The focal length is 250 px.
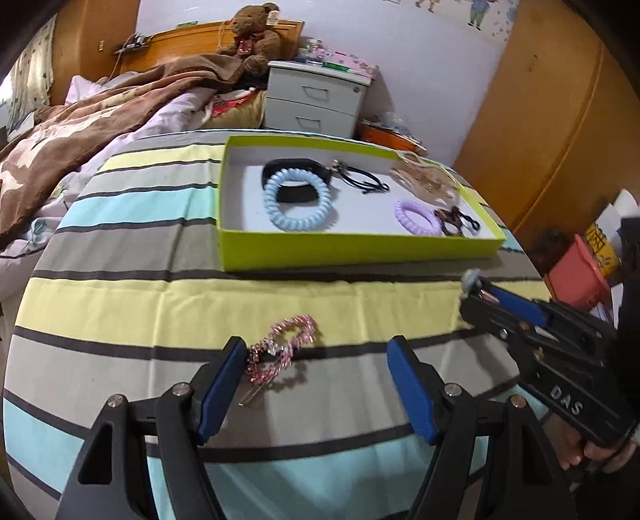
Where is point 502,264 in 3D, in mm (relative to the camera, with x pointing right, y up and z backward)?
(224, 13, -234)

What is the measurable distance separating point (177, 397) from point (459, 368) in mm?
164

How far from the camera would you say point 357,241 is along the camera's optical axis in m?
0.149

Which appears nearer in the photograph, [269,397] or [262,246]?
[269,397]

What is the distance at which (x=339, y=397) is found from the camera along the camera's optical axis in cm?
11.6

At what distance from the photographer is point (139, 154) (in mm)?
224

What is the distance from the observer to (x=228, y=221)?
0.170 m

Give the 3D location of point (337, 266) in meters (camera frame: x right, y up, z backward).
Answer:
(0.014, 0.006, -0.171)

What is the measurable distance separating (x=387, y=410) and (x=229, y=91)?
1108mm

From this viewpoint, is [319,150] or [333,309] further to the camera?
[319,150]

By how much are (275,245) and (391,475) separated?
5.62 inches

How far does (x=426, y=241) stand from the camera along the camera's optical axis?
0.553 feet

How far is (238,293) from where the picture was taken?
0.463ft

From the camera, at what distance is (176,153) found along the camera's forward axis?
23.2cm

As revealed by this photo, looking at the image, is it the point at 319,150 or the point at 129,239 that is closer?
the point at 129,239

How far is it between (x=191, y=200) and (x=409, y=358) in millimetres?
197

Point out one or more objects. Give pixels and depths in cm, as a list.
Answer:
- pink sparkly hair clip (280, 352): 12.4 cm

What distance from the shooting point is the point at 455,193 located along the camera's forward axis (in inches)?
10.66
